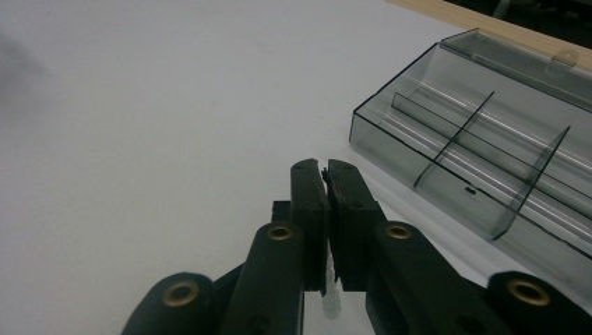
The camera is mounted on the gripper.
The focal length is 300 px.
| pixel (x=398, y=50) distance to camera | 34 cm |
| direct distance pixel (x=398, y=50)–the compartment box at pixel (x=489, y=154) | 16 cm |
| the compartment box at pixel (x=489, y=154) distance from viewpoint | 23 cm |
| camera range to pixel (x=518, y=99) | 25 cm |
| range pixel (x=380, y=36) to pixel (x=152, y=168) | 29 cm |
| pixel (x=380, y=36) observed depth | 35 cm |
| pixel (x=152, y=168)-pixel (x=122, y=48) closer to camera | pixel (x=152, y=168) |
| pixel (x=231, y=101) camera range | 29 cm |
